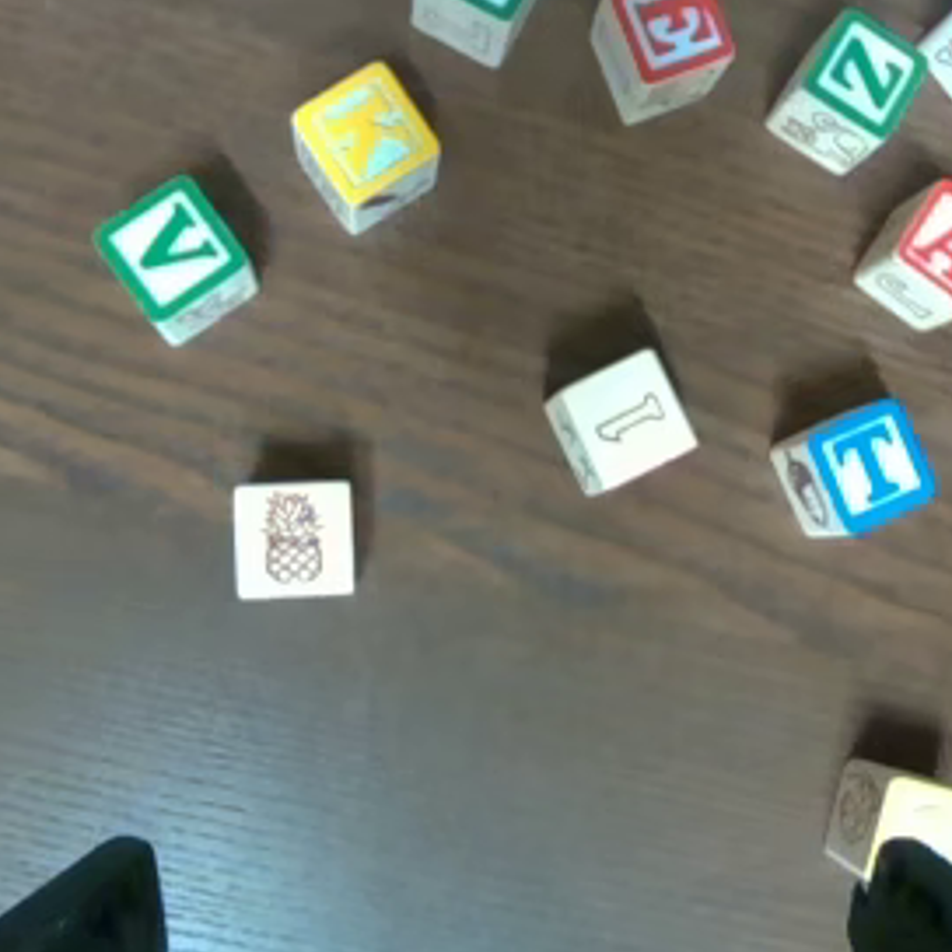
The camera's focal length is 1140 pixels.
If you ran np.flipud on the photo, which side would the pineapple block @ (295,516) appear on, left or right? left
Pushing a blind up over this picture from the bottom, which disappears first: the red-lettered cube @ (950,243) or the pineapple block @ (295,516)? the pineapple block
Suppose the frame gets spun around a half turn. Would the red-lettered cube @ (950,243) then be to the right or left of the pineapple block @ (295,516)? left
